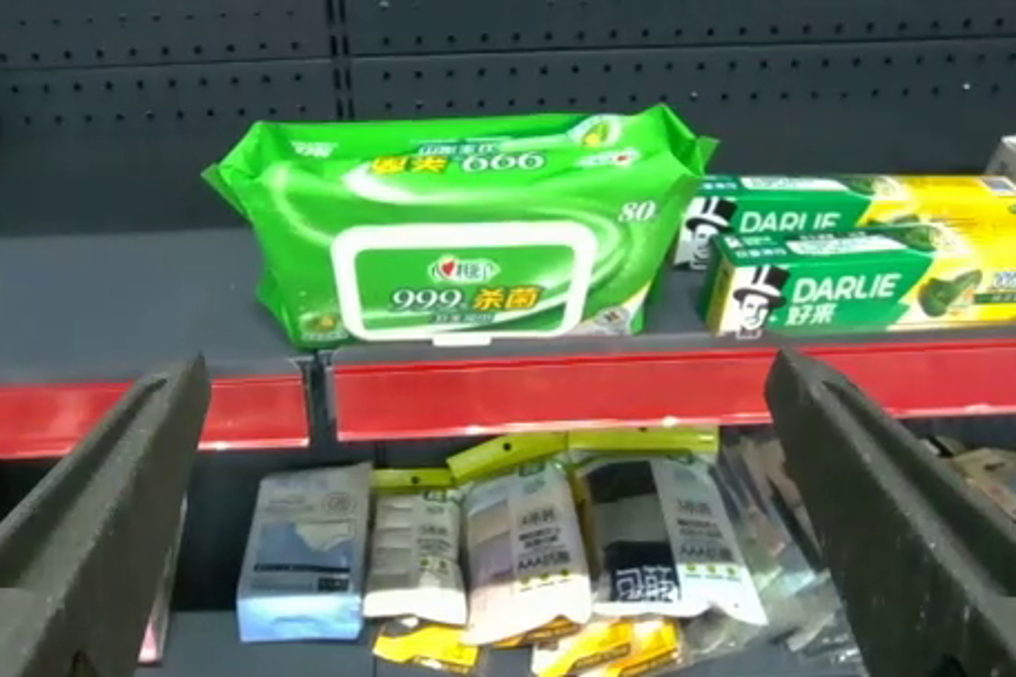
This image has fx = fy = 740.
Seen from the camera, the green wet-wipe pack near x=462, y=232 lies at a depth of 31.0 centimeters.
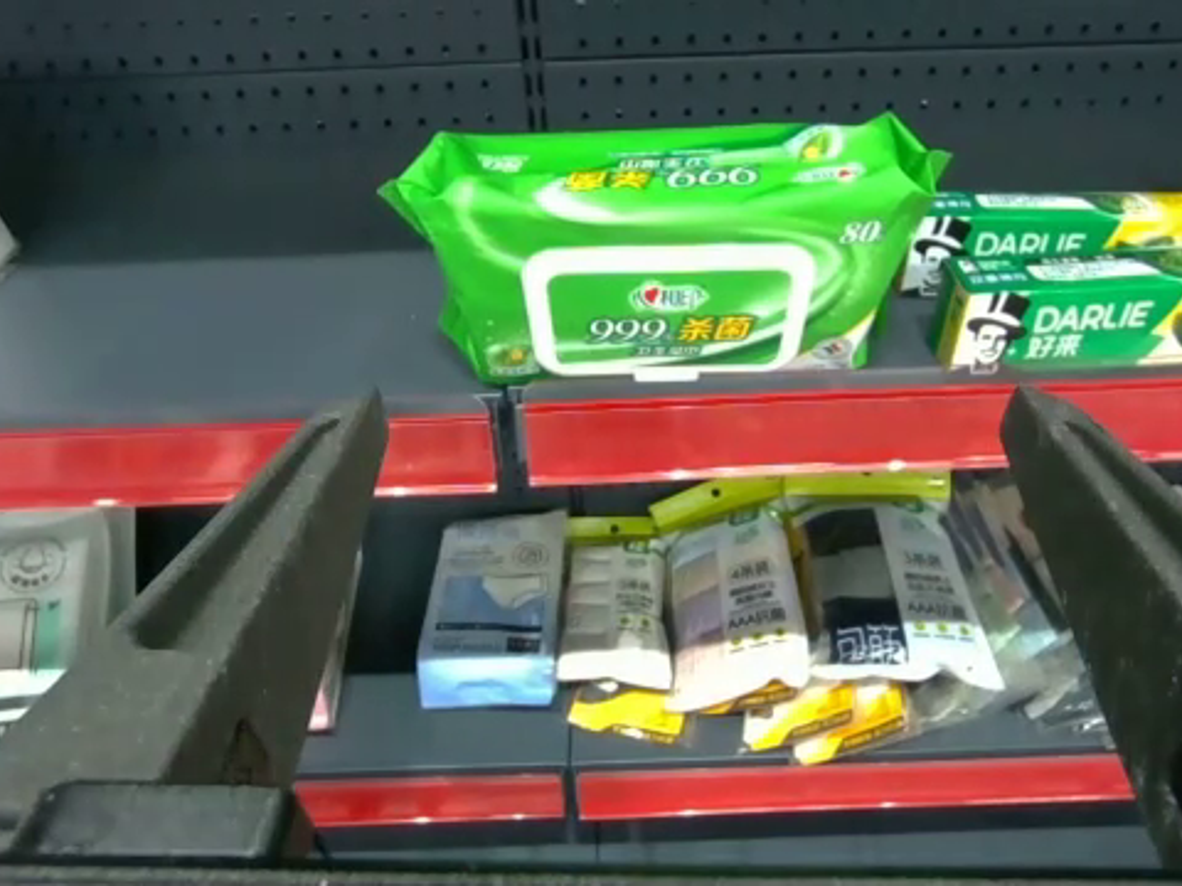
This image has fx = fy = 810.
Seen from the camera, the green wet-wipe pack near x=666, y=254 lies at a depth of 30.8 centimeters.
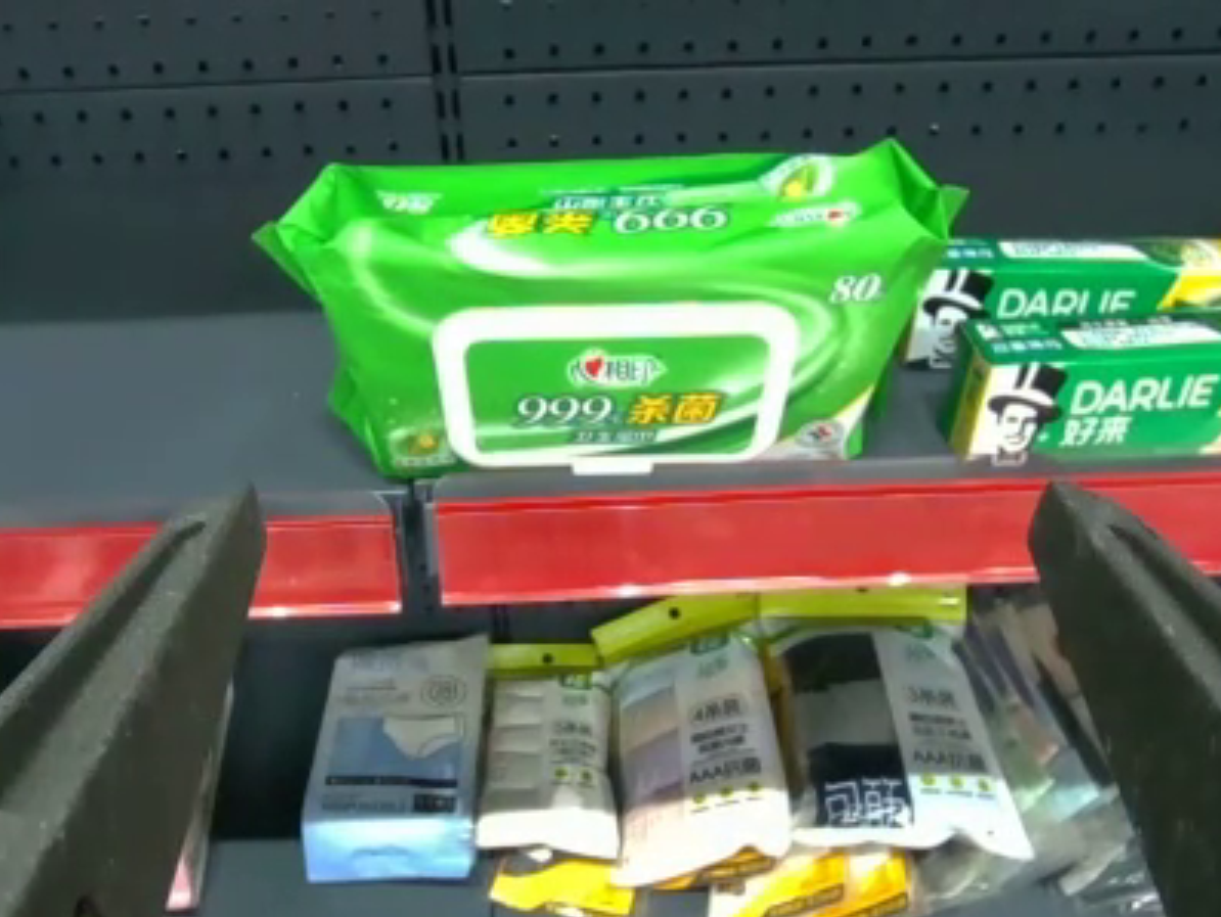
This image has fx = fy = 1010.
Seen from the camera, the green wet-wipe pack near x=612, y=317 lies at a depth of 30.8 centimeters.
